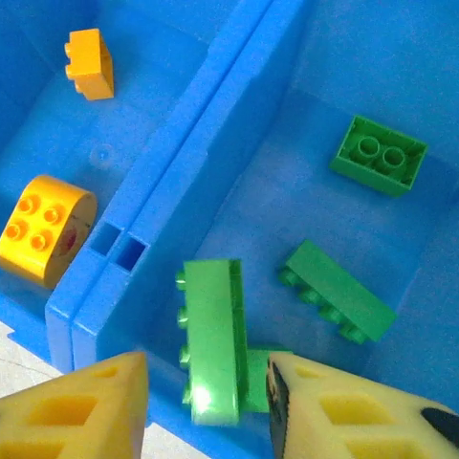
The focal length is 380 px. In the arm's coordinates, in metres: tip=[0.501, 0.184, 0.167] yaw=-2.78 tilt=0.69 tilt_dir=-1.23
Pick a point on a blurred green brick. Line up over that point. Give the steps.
Blurred green brick: pixel (213, 339)
Going straight down, the gripper lands at: (206, 365)
Gap right in the image: about 0.002 m
Gap up in the image: about 0.008 m
Image right, in the arm's axes = (cos(yaw), sin(yaw)) = (cos(-2.78), sin(-2.78)) = (-0.935, -0.354)
Image up, in the arm's axes = (-sin(yaw), cos(yaw)) = (0.354, -0.935)
Move = gap right * image right + gap up * image up = 0.002 * (-0.935, -0.354) + 0.008 * (0.354, -0.935) = (0.001, -0.008) m
Goal = tip + move = (0.501, 0.184) + (0.001, -0.008) = (0.502, 0.176) m
Distance to move = sqrt(0.001^2 + (-0.008)^2) = 0.008 m
Lined up already (within 0.02 m)? 0.008 < 0.02, so yes
